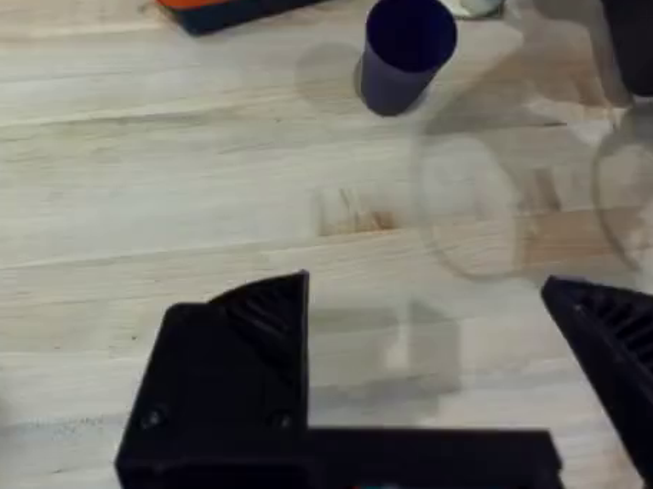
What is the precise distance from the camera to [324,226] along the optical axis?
49.7 cm

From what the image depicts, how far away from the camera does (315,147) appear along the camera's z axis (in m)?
0.511

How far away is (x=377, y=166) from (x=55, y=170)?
0.308 meters

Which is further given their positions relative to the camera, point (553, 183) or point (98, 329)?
point (553, 183)

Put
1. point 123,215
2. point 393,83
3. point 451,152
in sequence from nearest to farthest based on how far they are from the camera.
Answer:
1. point 393,83
2. point 123,215
3. point 451,152

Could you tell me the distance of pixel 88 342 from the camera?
0.461 meters

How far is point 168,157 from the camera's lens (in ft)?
1.635

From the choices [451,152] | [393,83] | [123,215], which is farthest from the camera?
[451,152]

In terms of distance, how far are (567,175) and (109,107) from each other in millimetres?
456

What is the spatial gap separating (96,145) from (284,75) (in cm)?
19.5

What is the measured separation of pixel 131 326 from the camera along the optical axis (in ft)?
1.531

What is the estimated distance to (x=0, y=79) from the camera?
0.500m

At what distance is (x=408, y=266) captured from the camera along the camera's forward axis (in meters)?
0.496

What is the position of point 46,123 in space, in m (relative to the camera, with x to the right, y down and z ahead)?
(-0.270, -0.117, 0.495)

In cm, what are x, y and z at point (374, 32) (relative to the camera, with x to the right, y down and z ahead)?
(4.1, -18.4, 45.3)

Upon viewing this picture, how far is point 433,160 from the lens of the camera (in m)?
0.518

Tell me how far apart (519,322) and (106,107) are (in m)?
0.445

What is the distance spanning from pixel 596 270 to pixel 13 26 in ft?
2.037

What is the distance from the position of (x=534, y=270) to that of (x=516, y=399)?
4.78 inches

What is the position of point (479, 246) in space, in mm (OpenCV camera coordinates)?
(146, 2, 505)

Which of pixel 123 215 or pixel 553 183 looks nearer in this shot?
pixel 123 215

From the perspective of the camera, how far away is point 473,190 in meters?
0.515

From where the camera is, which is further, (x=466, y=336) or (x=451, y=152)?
(x=451, y=152)
